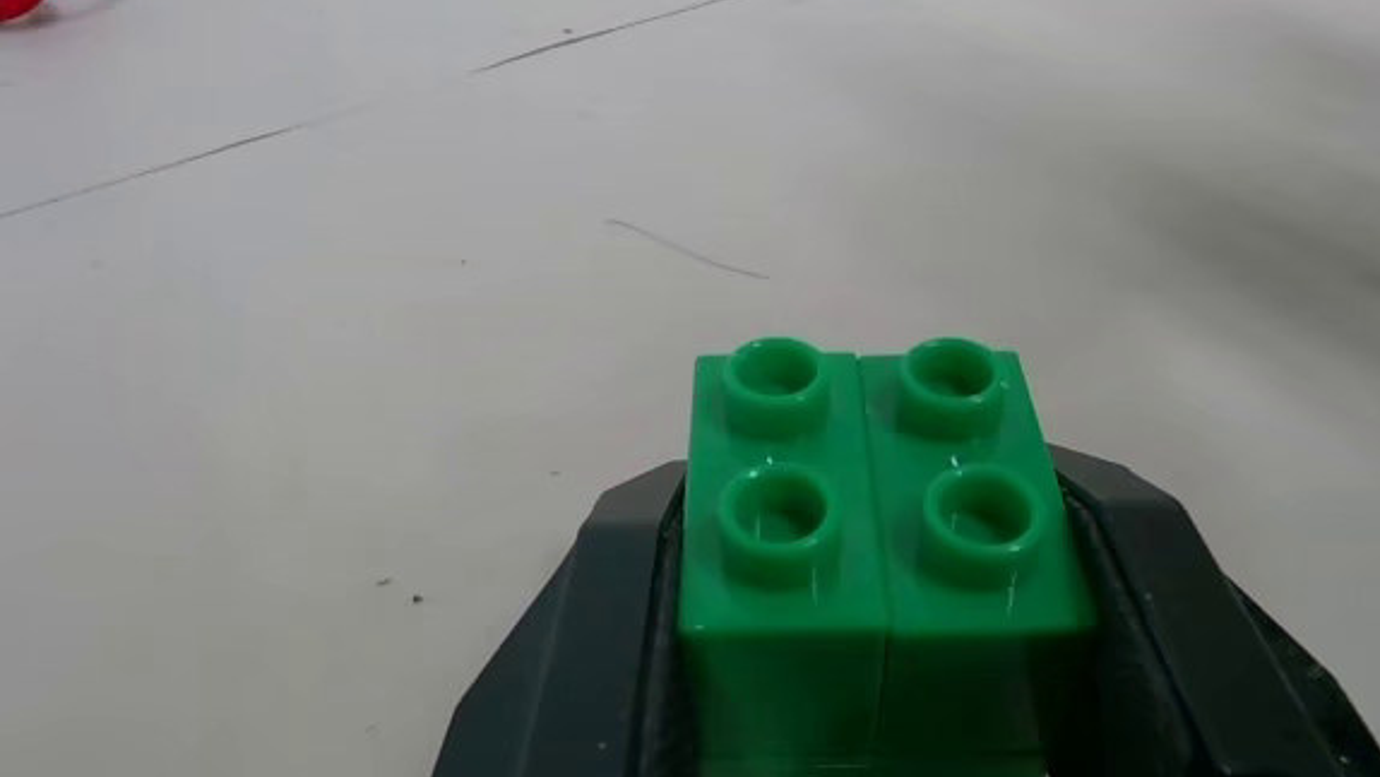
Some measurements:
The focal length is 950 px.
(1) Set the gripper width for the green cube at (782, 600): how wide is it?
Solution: 1.5 cm
